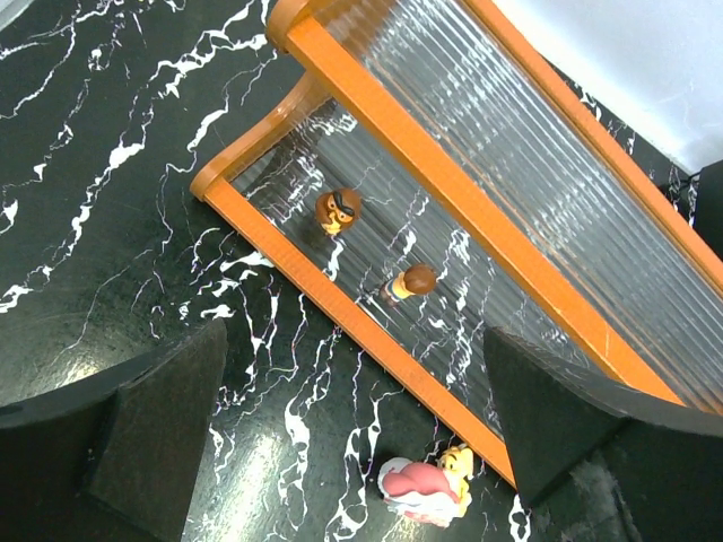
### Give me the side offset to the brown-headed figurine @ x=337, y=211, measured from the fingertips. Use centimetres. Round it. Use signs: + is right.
-2

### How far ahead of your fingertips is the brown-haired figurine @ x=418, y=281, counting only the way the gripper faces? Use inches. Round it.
5

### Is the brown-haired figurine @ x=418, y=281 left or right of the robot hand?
right

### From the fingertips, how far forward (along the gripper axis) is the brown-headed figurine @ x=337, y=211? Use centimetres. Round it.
16

